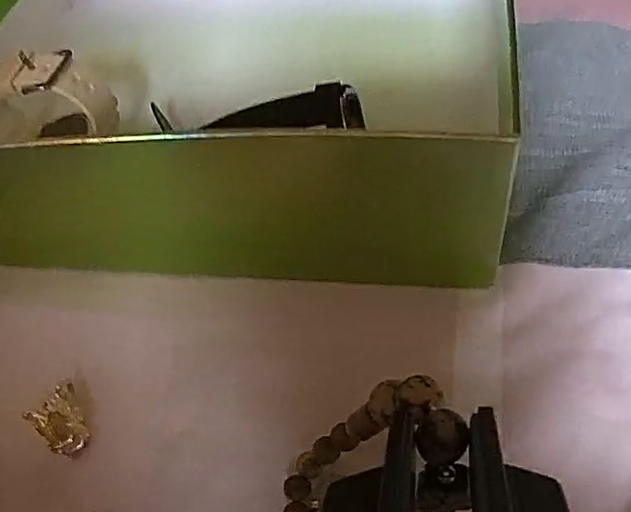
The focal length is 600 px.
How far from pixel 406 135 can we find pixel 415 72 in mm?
135

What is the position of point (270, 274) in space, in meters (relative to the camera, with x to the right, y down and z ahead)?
(-0.016, 0.006, 0.209)

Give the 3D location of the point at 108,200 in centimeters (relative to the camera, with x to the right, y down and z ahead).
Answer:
(-6.7, -1.8, 18.5)

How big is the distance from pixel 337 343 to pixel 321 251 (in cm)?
3.0

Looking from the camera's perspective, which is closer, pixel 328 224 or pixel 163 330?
pixel 328 224

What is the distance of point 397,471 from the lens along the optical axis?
90 millimetres

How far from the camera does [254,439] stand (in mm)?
181

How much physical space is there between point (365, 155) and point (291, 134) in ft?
0.065

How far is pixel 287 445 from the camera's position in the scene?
0.586 feet

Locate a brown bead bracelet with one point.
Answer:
(349,436)

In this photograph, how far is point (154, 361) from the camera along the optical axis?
0.202 meters

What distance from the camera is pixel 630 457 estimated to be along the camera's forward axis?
0.156 meters

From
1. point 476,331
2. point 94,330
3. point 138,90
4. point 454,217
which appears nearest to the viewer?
point 454,217

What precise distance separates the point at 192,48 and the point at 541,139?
7.30 inches

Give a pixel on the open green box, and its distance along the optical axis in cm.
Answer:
(183, 217), 18.8 cm

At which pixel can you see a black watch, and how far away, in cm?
[300, 110], 23.2 cm

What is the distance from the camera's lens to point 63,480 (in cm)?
18.2

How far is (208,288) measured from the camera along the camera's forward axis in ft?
0.706

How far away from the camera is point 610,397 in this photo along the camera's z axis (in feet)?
0.553

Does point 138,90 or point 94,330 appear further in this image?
point 138,90
